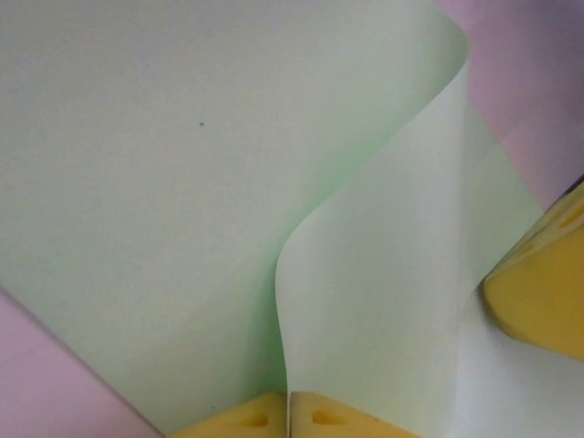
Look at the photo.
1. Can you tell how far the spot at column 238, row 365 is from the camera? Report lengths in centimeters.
9.3
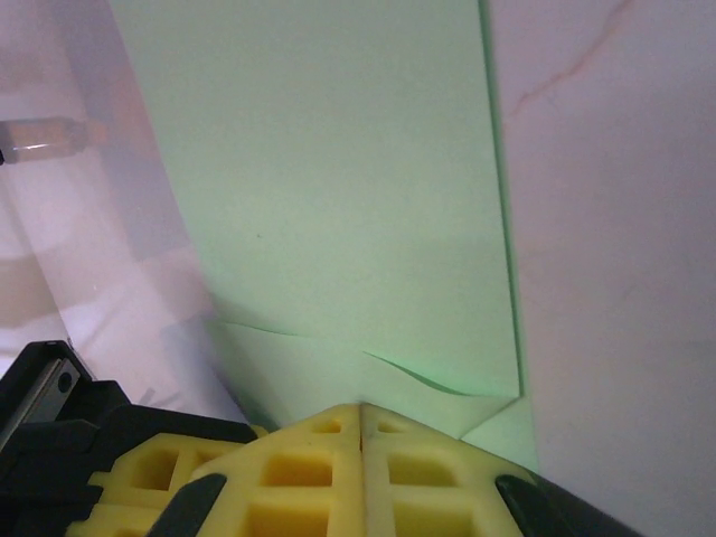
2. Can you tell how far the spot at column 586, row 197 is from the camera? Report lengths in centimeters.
4.7
